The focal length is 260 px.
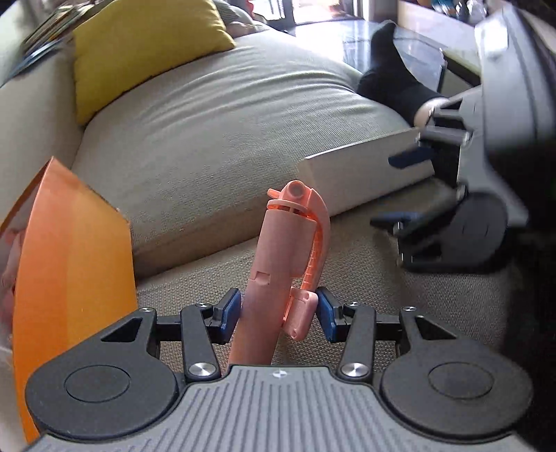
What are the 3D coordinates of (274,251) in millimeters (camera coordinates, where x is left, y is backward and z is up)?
(4, -131, -10)

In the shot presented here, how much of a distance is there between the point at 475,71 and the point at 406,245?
0.671 m

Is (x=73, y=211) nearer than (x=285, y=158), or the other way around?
(x=73, y=211)

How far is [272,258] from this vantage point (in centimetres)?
13.0

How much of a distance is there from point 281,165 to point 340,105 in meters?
0.146

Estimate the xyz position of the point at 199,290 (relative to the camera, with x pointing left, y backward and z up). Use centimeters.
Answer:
(6.9, -21.4, -5.0)

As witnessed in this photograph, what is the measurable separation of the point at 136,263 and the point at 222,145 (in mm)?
166

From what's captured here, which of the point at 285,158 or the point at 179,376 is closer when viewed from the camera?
the point at 179,376

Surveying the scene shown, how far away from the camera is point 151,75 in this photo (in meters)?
0.483

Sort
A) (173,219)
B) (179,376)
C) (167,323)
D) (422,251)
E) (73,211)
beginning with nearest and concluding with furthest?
(179,376) < (167,323) < (422,251) < (73,211) < (173,219)

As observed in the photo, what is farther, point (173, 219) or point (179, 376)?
point (173, 219)

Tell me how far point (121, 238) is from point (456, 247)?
0.273 metres

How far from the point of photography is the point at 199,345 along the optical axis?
7.3 cm

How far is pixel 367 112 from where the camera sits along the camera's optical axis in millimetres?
319

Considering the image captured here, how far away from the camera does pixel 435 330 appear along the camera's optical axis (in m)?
0.076

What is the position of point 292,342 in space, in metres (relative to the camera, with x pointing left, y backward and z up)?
(-0.009, -0.180, -0.081)

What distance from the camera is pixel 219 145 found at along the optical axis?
0.296 meters

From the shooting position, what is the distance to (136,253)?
0.783 ft

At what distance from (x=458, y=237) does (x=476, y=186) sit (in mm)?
26

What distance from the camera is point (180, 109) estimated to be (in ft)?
1.186

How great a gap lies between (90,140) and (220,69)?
29.7 centimetres

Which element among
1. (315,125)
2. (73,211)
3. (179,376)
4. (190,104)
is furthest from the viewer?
(190,104)

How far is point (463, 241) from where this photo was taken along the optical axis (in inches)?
3.69
